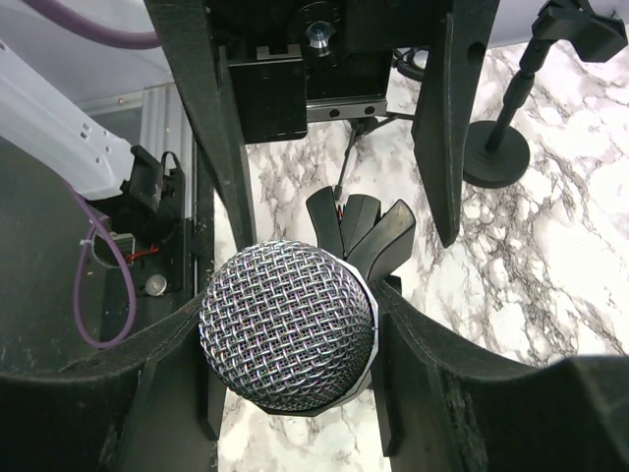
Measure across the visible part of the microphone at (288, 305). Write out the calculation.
Physical size ≈ 4.2 cm
Edge pixels: (288, 241), (288, 414)
Apparent size = 414 - 241 = 173 px
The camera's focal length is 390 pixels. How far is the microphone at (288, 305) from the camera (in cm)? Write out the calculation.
Distance = focal length × physical size / apparent size = 390 × 4.2 / 173 = 9.5 cm
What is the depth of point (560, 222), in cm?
50.1
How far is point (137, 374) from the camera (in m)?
0.066
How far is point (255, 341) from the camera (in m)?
0.087
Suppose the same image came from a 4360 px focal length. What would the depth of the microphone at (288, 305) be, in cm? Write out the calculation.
Distance = focal length × physical size / apparent size = 4360 × 4.2 / 173 = 105.8 cm
